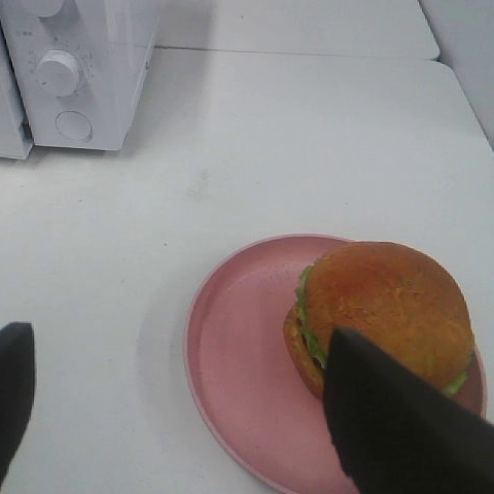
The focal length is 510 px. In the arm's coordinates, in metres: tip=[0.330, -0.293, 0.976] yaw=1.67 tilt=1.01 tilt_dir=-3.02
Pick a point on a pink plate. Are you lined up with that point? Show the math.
Pink plate: at (236, 372)
Spot straight below the gripper: below the image
Gap right in the image ≈ 0.036 m
Gap up in the image ≈ 0.092 m
Image right, in the arm's axes = (cos(yaw), sin(yaw)) = (cos(1.67), sin(1.67)) = (-0.099, 0.995)
Image up, in the arm's axes = (-sin(yaw), cos(yaw)) = (-0.995, -0.099)
Move = gap right · image right + gap up · image up = 0.036 · (-0.099, 0.995) + 0.092 · (-0.995, -0.099) = (-0.095, 0.027) m
Goal = tip + move = (0.330, -0.293) + (-0.095, 0.027) = (0.235, -0.266) m
Distance to move = √((-0.095)² + 0.027²) = 0.099 m
Lined up (within 0.02 m)? 0.099 ≥ 0.02, so no
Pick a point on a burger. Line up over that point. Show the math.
Burger: at (383, 310)
Spot straight below the gripper: below the image
Gap right in the image ≈ 0.113 m
Gap up in the image ≈ 0.091 m
Image right, in the arm's axes = (cos(yaw), sin(yaw)) = (cos(1.67), sin(1.67)) = (-0.099, 0.995)
Image up, in the arm's axes = (-sin(yaw), cos(yaw)) = (-0.995, -0.099)
Move = gap right · image right + gap up · image up = 0.113 · (-0.099, 0.995) + 0.091 · (-0.995, -0.099) = (-0.102, 0.103) m
Goal = tip + move = (0.330, -0.293) + (-0.102, 0.103) = (0.228, -0.190) m
Distance to move = √((-0.102)² + 0.103²) = 0.145 m
Already lined up (within 0.02 m)? 0.145 ≥ 0.02, so no
